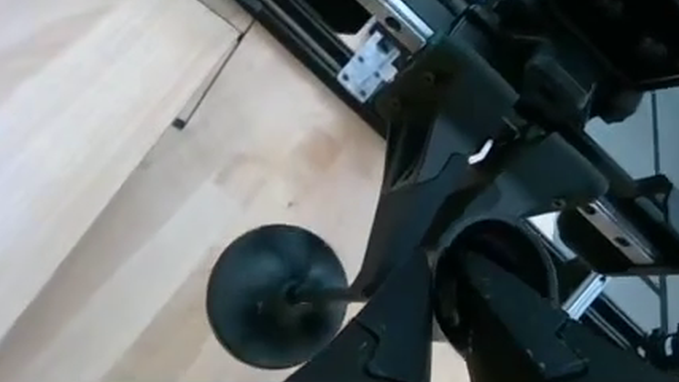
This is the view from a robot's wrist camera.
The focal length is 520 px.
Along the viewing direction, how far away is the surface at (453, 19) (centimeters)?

17.5

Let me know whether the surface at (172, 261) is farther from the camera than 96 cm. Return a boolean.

False

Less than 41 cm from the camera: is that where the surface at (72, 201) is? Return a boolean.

True

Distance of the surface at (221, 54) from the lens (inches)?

16.2

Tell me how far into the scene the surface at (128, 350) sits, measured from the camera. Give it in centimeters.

42.0

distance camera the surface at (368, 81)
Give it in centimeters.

70.5

